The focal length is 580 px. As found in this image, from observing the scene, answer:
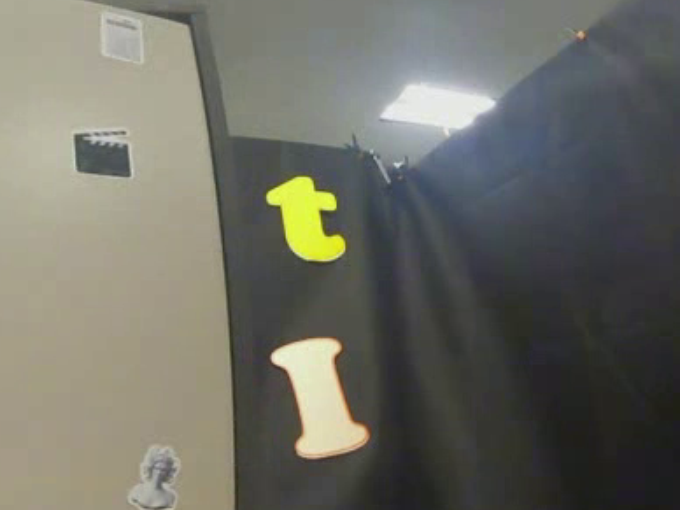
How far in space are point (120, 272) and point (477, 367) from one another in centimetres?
91.2

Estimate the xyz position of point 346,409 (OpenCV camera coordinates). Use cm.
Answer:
(2.3, 33.9, 108.7)

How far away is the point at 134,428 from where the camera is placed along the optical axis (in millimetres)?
307

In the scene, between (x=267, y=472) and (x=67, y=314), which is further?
(x=267, y=472)

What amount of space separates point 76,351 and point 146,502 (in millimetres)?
118

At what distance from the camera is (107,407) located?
30.0 cm

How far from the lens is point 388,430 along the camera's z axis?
1.11 metres

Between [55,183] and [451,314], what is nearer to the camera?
[55,183]

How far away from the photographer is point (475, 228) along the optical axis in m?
1.17

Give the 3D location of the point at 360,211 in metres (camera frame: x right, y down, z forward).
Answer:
(0.054, -0.119, 1.379)

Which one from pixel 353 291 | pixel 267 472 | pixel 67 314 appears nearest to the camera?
pixel 67 314

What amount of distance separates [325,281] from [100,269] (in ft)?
2.96

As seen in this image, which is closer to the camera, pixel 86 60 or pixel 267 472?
pixel 86 60

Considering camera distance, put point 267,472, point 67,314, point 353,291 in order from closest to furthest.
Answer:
point 67,314, point 267,472, point 353,291

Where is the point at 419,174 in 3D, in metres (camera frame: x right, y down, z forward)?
(0.204, -0.219, 1.353)

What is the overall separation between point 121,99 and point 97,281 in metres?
0.16

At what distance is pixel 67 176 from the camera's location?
12.90 inches

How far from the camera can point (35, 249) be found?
0.30 metres

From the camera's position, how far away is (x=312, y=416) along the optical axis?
1045 mm

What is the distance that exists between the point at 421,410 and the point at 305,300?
1.145ft

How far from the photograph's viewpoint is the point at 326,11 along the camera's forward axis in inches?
89.76

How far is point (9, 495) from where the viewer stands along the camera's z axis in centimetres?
24.5

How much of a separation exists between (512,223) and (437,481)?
568mm
